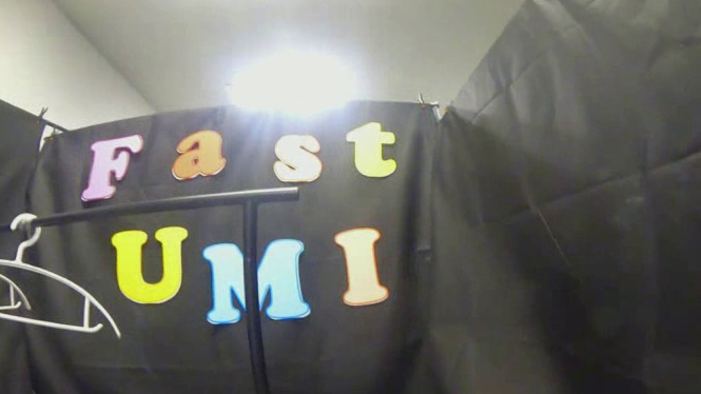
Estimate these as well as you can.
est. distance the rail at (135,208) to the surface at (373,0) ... 2.48 m.
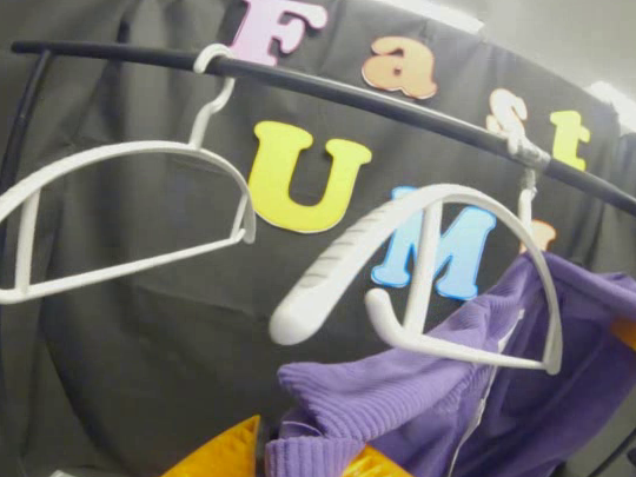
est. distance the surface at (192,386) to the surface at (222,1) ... 1.51 m.
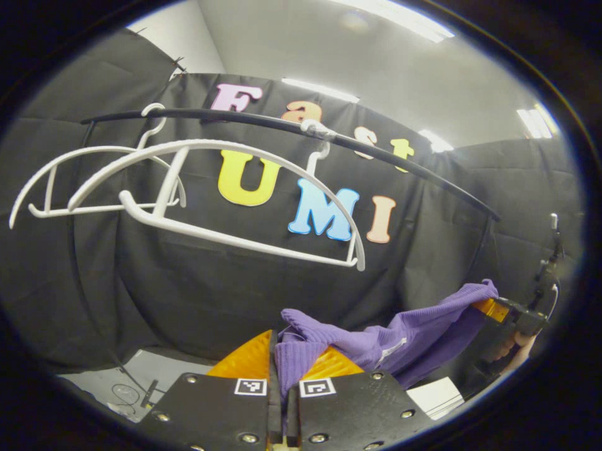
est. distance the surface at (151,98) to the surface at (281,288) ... 1.57 m.
